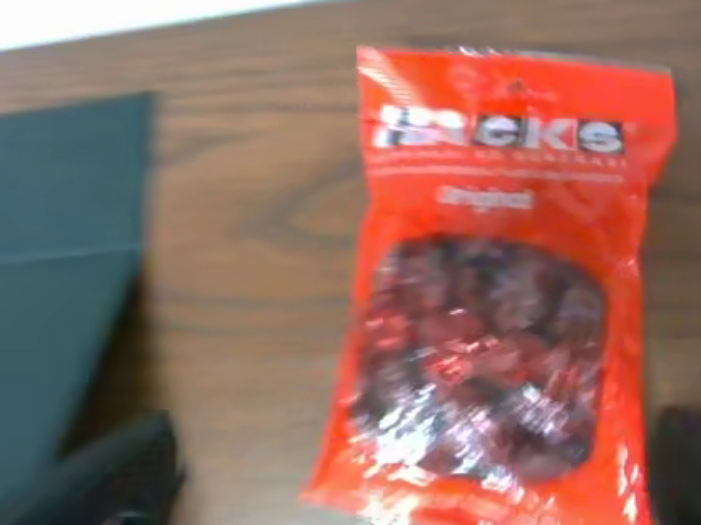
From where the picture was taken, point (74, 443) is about 232 mm away.
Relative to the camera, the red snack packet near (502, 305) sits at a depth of 169 mm.
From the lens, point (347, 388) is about 185 mm away.
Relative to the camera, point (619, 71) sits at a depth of 189 mm.
